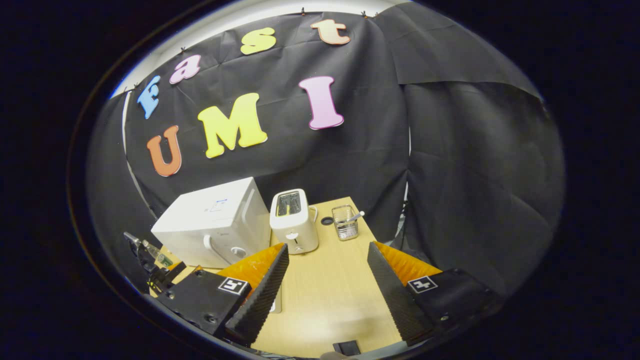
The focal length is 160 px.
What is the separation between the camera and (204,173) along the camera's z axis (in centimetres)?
71.2

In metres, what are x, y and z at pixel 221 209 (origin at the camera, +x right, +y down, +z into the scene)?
(-0.290, 0.081, 0.392)

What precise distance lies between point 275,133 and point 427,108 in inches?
30.25

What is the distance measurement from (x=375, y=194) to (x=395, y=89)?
0.73m

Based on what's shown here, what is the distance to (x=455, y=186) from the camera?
1.862 ft

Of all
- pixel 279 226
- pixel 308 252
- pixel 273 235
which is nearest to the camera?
pixel 279 226

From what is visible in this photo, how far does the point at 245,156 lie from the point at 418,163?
95.6 centimetres

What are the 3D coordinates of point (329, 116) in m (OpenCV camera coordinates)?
(0.036, -0.375, 0.711)

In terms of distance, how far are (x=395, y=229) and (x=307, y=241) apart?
1006 mm

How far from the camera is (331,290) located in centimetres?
36.2

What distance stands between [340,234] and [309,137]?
1.705 feet

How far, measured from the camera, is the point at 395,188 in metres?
0.97

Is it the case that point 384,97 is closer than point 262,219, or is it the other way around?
point 262,219

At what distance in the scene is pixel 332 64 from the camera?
1.922 ft

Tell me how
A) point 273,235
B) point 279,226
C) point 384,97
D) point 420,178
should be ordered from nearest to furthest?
point 279,226
point 273,235
point 384,97
point 420,178

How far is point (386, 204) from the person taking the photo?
1.02 meters

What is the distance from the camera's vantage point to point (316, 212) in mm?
720

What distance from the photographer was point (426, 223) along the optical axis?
33.67 inches

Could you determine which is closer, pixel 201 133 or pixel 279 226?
pixel 279 226

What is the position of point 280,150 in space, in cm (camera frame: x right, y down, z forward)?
(-20.4, -18.9, 75.2)

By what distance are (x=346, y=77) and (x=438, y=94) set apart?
17.91 inches

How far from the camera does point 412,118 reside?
28.14 inches

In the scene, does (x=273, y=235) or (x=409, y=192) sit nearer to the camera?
(x=273, y=235)
